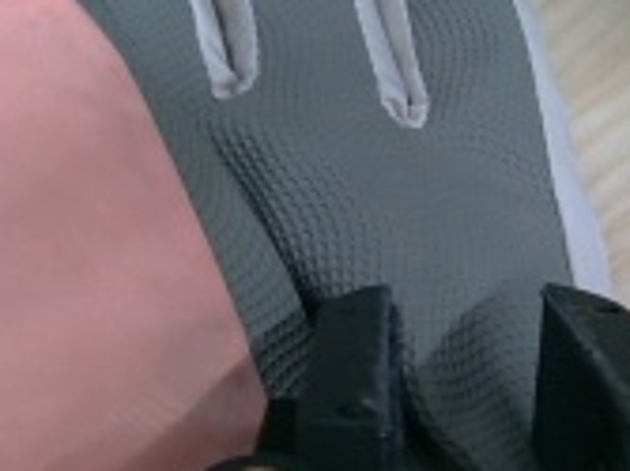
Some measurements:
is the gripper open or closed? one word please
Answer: open
For this image, is the surface at (307, 216) less than 20 centimeters away from the camera?
Answer: Yes
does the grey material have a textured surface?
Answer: yes, it's covered in a fine bumpy pattern.
Judging from the image, how far is the grey palm fabric at (454, 401) from the surface at (145, 35) (cm)?
Answer: Approx. 8.0 centimeters
Estimate how far from the lens the grey palm fabric at (454, 401) is. [cm]
Answer: Approx. 9.1 centimeters
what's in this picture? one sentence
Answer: a close-up of a grey textured fabric item with pale trim, possibly a glove, next to a smooth pink surface, with two black gripper fingers at the bottom.
What's the distance to the surface at (152, 401) from the camera position (cm)?
Answer: Approx. 8.6 centimeters
